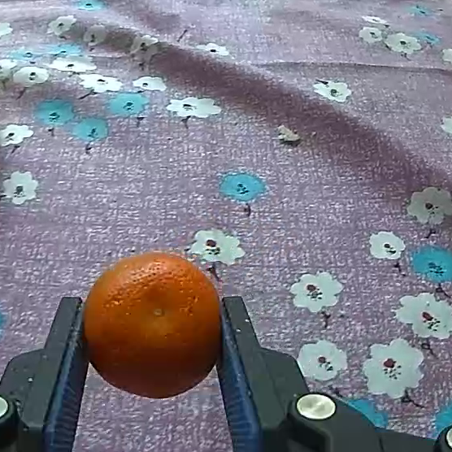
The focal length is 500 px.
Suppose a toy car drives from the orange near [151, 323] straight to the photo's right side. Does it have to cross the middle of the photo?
Yes.

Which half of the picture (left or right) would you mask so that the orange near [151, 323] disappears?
Left.

